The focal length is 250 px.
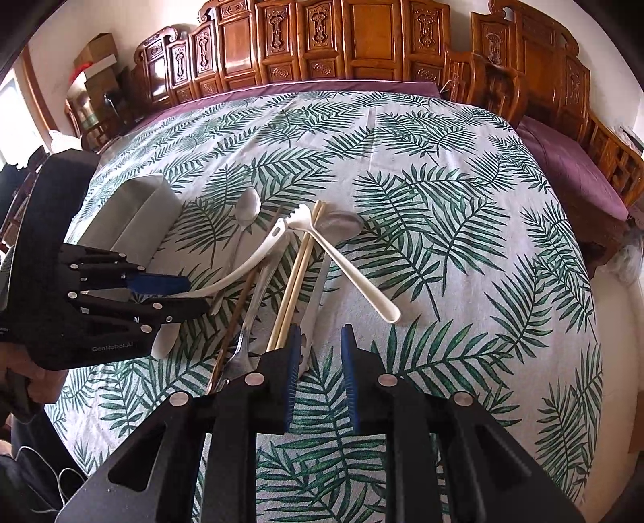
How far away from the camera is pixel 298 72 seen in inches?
36.48

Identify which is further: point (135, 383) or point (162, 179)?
point (162, 179)

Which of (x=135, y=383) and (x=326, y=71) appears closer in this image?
(x=135, y=383)

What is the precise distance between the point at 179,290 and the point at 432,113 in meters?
0.504

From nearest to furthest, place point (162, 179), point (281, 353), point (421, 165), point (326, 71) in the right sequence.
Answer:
point (281, 353), point (162, 179), point (421, 165), point (326, 71)

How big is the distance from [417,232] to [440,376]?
0.131 m

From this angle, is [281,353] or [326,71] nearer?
[281,353]

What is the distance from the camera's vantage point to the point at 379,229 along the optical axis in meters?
0.225

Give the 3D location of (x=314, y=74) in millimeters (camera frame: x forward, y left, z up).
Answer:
(921, 29, 956)

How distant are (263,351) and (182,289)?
94mm

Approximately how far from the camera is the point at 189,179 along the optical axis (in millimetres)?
320

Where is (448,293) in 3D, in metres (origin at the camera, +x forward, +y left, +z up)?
(0.182, -0.104, -0.018)

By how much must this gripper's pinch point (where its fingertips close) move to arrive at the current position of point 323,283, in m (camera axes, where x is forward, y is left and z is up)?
(0.071, -0.001, 0.027)

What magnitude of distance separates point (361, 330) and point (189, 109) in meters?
1.430

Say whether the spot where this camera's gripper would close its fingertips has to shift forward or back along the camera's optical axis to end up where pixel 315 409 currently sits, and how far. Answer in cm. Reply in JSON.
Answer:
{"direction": "forward", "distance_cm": 1.9}

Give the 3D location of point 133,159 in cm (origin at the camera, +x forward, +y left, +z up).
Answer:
(45.0, 47.6, 28.5)

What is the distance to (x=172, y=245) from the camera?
24.9cm

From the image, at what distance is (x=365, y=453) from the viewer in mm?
128

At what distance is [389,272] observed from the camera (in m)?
0.199

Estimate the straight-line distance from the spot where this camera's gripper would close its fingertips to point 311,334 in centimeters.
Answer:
5.1

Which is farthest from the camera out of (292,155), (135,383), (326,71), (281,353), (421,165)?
(326,71)

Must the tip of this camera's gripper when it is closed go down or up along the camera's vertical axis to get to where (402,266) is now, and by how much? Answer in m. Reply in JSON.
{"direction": "up", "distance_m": 0.041}

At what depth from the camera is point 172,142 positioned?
44.3 cm

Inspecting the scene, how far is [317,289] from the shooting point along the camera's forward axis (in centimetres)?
19.8

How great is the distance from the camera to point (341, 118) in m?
0.371

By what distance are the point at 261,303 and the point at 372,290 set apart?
0.089 metres
